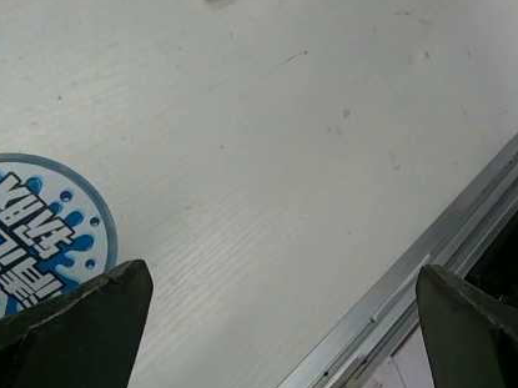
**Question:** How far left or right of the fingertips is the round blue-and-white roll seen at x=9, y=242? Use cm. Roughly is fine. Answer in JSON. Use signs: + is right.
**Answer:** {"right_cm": -9}

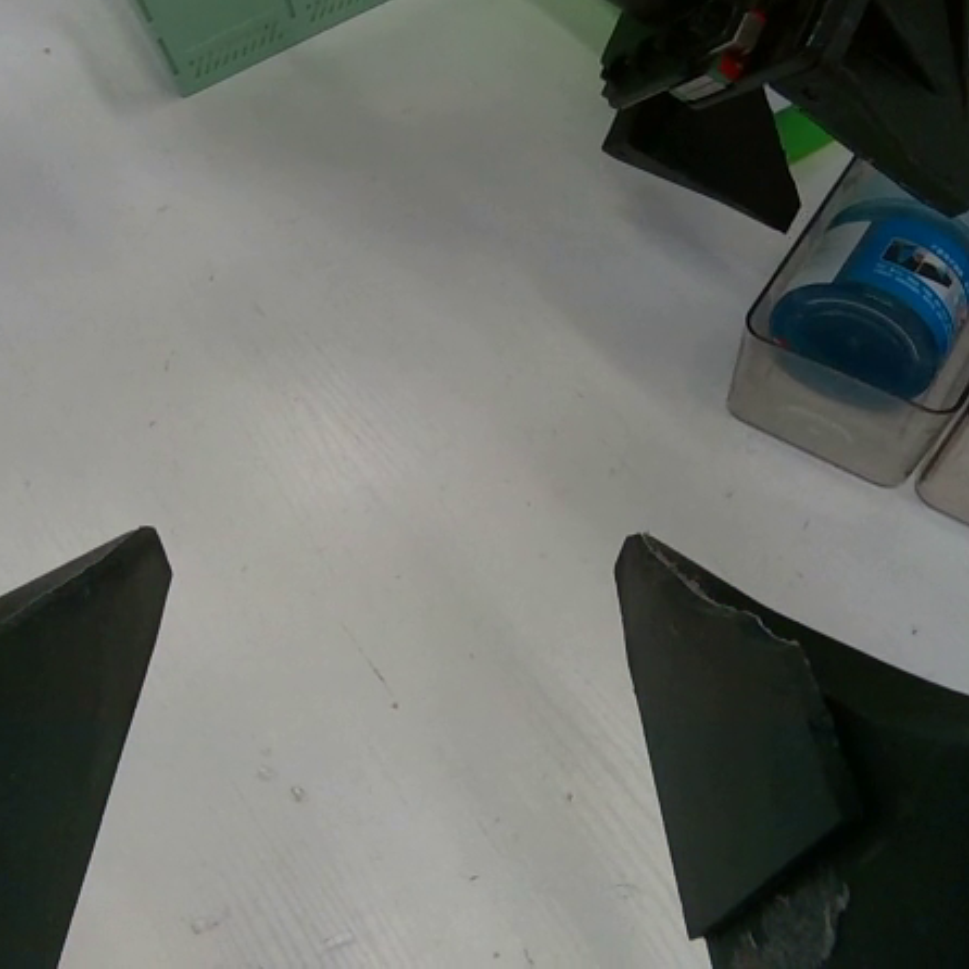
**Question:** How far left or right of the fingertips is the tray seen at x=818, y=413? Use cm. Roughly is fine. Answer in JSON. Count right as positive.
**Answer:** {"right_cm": 16}

